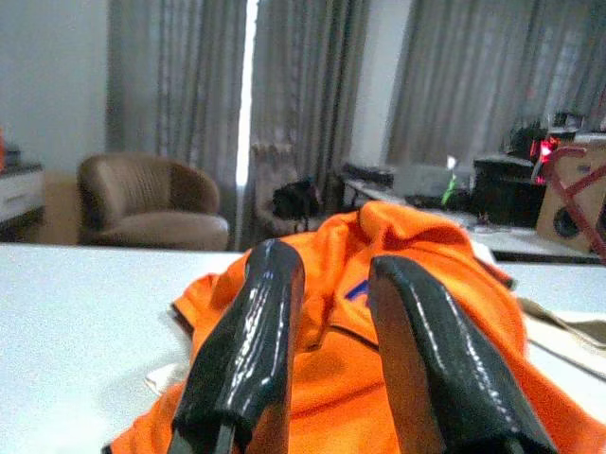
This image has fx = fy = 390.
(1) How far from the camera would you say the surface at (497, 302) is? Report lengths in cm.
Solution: roughly 25.9 cm
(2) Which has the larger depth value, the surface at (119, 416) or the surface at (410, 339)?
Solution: the surface at (119, 416)
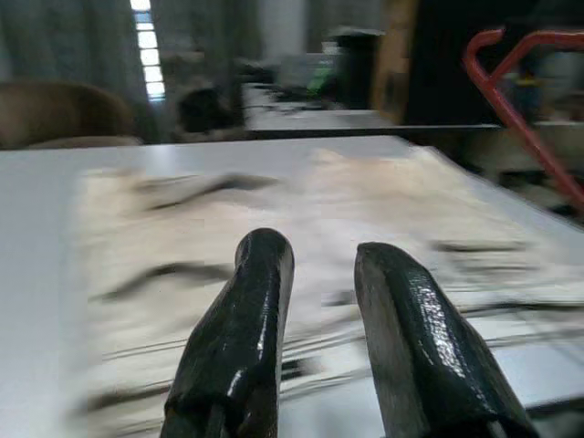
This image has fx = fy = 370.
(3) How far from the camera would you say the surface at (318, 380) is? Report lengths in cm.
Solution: roughly 23.1 cm
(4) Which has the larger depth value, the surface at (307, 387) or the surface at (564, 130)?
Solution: the surface at (564, 130)
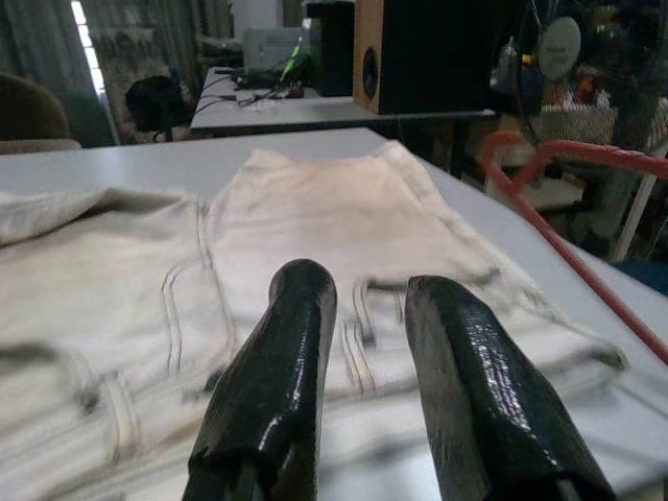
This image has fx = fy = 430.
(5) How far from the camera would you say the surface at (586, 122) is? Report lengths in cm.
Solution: roughly 80.6 cm
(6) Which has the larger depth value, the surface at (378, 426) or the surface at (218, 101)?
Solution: the surface at (218, 101)
